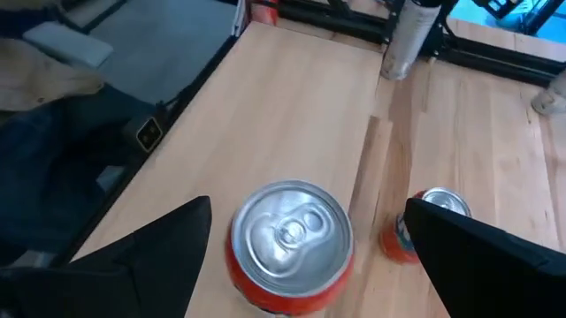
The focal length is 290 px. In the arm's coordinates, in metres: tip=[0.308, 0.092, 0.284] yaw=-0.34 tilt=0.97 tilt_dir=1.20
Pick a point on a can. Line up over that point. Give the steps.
Can: at (289, 238)
Where the gripper would land: (308, 233)
Offset right in the picture ≈ -0.008 m
Offset up in the picture ≈ -0.003 m
Picture right, in the arm's axes = (cos(yaw), sin(yaw)) = (cos(-0.34), sin(-0.34)) = (0.943, -0.333)
Picture up, in the arm's axes = (-sin(yaw), cos(yaw)) = (0.333, 0.943)
Move = offset right × picture right + offset up × picture up = -0.008 × (0.943, -0.333) + (-0.003) × (0.333, 0.943) = (-0.009, 0.000) m
New position = tip + move = (0.308, 0.092) + (-0.009, 0.000) = (0.299, 0.092) m
Length of the move = √((-0.009)² + 0.000²) = 0.009 m
Lined up before the move (within 0.02 m)? 0.009 < 0.02, so yes
